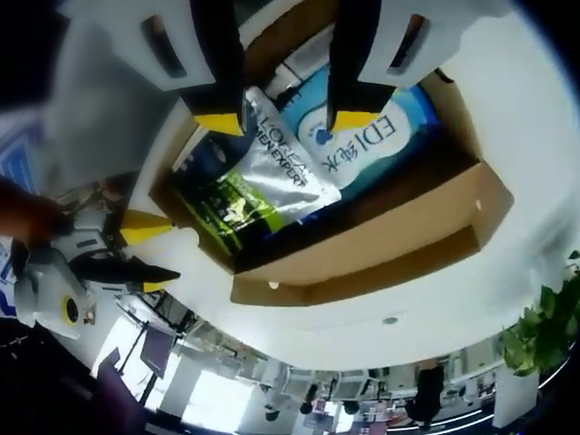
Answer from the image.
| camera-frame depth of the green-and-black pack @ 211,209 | 8.3 inches. |
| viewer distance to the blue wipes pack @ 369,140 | 6.1 inches. |
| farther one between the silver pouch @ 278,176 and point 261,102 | The silver pouch @ 278,176. |
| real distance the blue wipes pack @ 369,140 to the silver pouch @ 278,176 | 3.4 inches. |
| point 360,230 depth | 6.5 inches. |
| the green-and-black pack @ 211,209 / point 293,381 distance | 134.5 inches. |
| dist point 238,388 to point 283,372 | 74.8 inches. |
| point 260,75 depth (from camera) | 6.4 inches. |
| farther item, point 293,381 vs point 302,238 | Point 293,381. |
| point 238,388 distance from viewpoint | 135.4 inches. |
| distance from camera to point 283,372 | 110.5 inches. |
